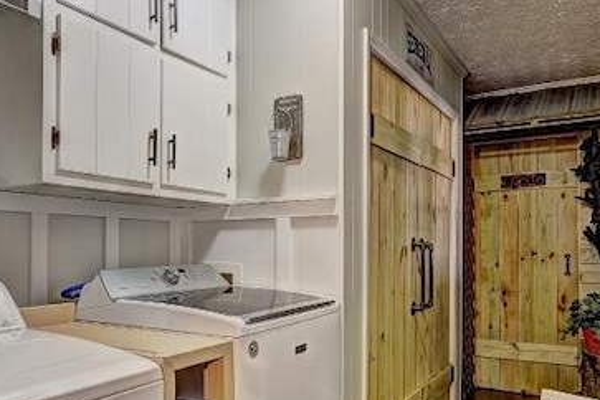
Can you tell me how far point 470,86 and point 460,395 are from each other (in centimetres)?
243

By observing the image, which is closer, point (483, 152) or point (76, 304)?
point (76, 304)

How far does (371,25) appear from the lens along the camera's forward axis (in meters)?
2.53

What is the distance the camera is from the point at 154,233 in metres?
2.41

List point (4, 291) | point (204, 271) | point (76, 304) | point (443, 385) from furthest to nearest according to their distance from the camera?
point (443, 385)
point (204, 271)
point (76, 304)
point (4, 291)

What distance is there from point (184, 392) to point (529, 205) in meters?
3.87

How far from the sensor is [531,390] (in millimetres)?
4533

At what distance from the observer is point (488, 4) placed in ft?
10.1

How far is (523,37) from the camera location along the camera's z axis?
140 inches

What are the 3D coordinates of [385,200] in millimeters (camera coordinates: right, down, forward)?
(411, 11, 2684)

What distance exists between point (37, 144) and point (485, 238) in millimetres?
4067

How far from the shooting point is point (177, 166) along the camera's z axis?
6.83 feet

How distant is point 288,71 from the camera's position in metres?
2.34

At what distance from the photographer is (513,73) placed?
14.0 feet

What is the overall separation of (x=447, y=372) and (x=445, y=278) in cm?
63

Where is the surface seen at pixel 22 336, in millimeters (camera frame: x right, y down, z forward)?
(-762, 374, 1405)

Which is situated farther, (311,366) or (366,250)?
(366,250)

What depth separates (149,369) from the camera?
1167mm

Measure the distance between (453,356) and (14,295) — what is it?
118 inches

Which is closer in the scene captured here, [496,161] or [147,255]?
[147,255]

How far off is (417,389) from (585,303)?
5.49 ft

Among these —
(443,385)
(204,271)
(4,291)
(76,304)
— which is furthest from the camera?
(443,385)

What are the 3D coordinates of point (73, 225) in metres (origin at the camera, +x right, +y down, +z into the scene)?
(-0.87, 0.10, 2.03)
